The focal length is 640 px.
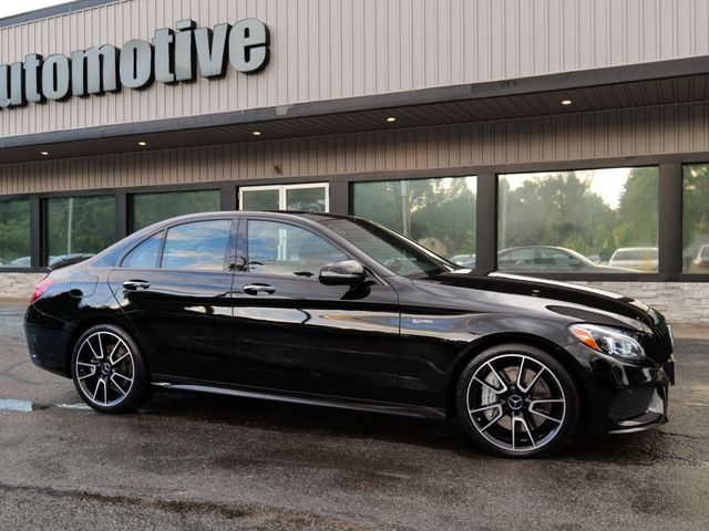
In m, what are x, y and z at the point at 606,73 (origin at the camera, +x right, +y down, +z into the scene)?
(3.34, -2.55, 8.48)

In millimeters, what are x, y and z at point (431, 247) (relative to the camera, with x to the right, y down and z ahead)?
(1453, -345, 12062)

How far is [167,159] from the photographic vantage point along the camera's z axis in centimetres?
1420

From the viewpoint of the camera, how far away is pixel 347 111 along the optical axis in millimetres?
10250

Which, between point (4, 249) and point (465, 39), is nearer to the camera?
point (465, 39)

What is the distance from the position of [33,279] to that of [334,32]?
9.99m

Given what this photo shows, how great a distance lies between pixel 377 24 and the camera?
1058 cm

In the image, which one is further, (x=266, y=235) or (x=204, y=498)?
(x=266, y=235)

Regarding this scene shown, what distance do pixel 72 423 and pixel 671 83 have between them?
27.1ft

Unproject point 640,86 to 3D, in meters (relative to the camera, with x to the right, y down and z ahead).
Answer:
(3.92, -2.45, 8.75)

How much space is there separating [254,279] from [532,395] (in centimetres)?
201

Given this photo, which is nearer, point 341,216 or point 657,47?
point 341,216

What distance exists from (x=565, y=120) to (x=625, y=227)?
2.04m

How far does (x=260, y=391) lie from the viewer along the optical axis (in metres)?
4.44

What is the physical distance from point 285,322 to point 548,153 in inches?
304

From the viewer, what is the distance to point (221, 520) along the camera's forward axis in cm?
300

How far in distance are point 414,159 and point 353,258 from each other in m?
7.75

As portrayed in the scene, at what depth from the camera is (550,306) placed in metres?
3.79

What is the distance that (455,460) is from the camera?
12.4ft

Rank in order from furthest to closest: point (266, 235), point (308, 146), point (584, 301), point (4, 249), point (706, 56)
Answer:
1. point (4, 249)
2. point (308, 146)
3. point (706, 56)
4. point (266, 235)
5. point (584, 301)

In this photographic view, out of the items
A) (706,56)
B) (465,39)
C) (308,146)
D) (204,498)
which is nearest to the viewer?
(204,498)

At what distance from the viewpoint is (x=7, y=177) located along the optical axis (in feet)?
54.1

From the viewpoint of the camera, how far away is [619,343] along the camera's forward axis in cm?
370
